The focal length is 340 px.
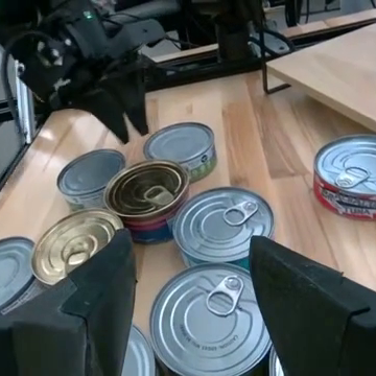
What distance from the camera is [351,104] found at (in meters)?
0.368

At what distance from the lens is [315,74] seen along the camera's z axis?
0.433 meters

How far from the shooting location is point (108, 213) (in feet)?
1.027

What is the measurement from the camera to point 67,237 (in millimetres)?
301

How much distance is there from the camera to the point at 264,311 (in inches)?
3.70

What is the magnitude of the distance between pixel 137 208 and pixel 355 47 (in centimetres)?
37.5

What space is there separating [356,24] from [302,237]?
0.485m

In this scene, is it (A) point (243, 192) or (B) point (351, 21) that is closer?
(A) point (243, 192)

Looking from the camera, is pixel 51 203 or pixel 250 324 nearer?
pixel 250 324

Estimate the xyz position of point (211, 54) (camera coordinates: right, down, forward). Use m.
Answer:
(0.042, -0.246, 0.634)

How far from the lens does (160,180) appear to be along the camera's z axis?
0.339m

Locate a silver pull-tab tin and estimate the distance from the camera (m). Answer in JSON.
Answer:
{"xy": [212, 304], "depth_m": 0.237}

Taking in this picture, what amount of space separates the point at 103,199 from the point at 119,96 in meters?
0.112

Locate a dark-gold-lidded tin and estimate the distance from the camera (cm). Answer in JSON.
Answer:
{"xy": [149, 193], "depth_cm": 32.7}

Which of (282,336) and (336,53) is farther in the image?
(336,53)

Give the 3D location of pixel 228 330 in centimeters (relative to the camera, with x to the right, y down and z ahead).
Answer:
(2.5, 9.2, 22.0)

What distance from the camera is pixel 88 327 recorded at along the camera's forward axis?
6.0 centimetres

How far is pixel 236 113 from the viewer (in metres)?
0.492

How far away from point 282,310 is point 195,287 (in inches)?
6.77
